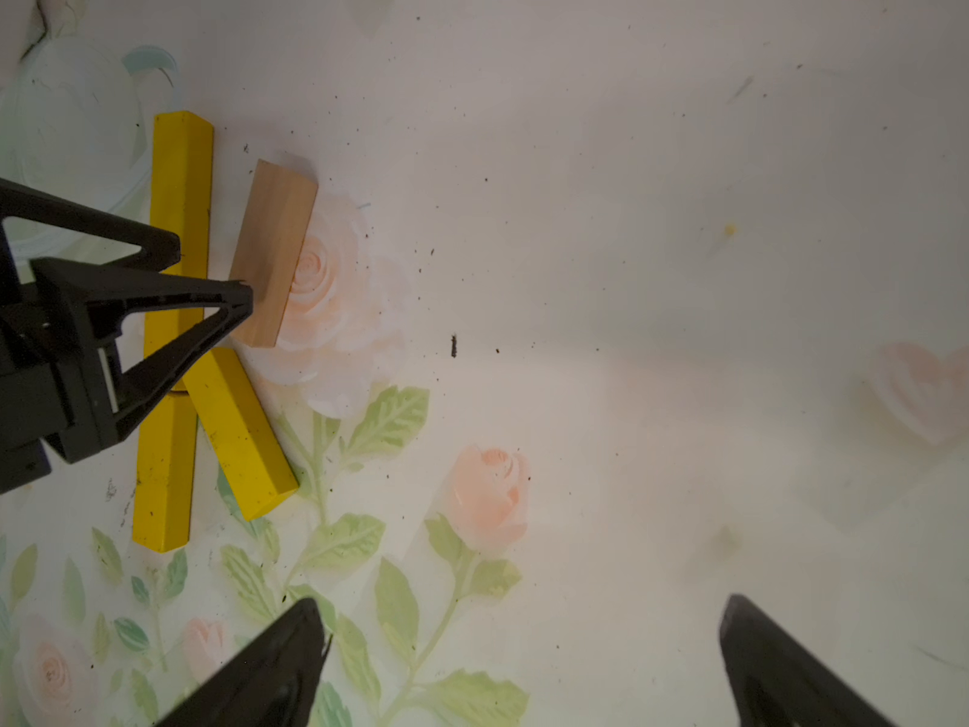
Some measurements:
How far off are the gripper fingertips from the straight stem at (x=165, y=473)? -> Around 26.5 cm to the straight stem at (x=165, y=473).
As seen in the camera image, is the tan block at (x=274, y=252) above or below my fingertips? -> The tan block at (x=274, y=252) appears above the fingertips in the camera image.
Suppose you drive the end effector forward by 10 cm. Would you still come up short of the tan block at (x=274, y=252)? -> yes
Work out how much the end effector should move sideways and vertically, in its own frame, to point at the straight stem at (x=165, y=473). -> Move 21.8 cm left and 7.0 cm down.
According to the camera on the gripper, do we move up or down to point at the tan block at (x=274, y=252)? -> Up, in its own frame.
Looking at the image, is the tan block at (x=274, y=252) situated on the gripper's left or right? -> That's left.
